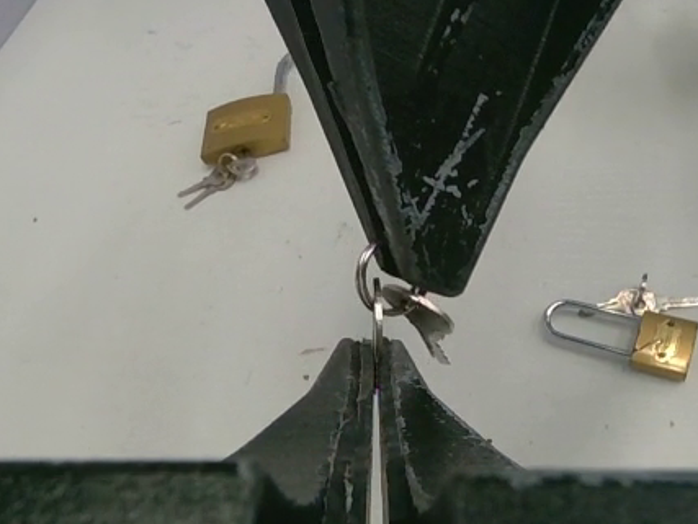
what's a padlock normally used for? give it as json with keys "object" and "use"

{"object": "padlock", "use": "securing things like gates, lockers or chains so they can't be opened without a key"}

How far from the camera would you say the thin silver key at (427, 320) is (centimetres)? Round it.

12

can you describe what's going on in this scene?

a worn, dark gripper is pinching a key on a metal ring, with another key dangling next to it. on the whitish surface below are two brass-coloured padlocks, one on the left and one on the right, each with small keys by it.

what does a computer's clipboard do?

temporarily holds copied or cut data

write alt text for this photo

dark gripper jaws hold up keys on a ring above a pale surface with brass-coloured padlocks on it.

